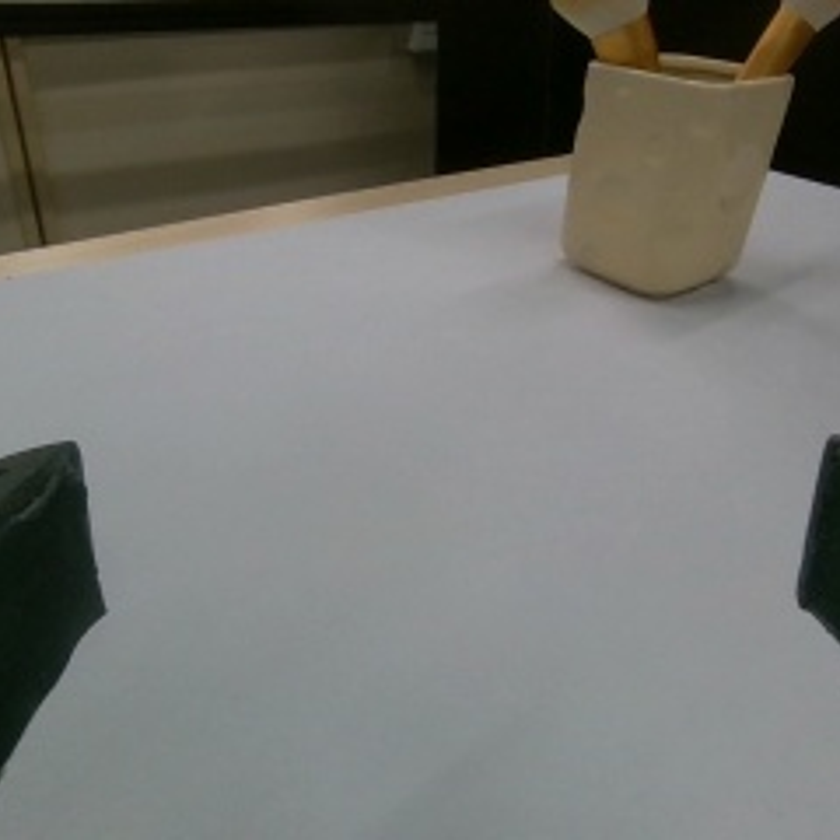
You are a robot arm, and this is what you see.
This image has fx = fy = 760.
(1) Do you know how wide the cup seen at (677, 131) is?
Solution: Approx. 9.5 cm
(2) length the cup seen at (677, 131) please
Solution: Approx. 13.6 cm
